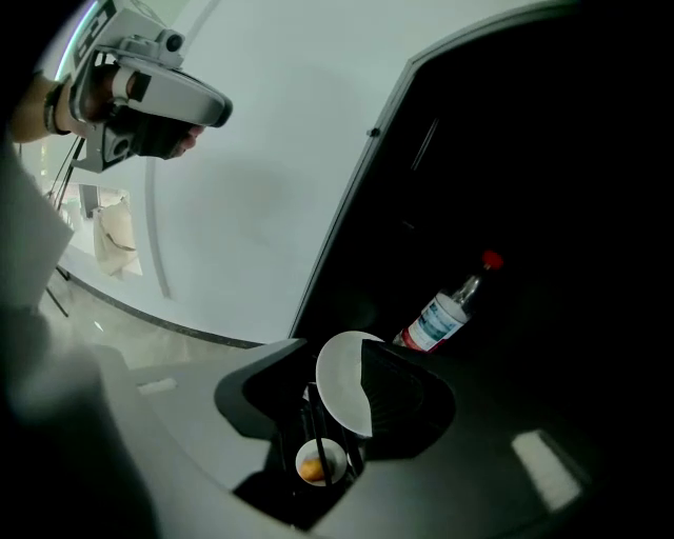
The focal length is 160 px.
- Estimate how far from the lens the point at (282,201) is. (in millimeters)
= 392
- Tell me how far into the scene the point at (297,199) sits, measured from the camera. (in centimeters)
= 39.6
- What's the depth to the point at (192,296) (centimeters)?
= 49.9
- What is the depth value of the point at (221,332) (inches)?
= 25.3
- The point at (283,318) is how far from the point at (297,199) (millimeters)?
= 483
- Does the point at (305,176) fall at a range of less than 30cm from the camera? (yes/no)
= no
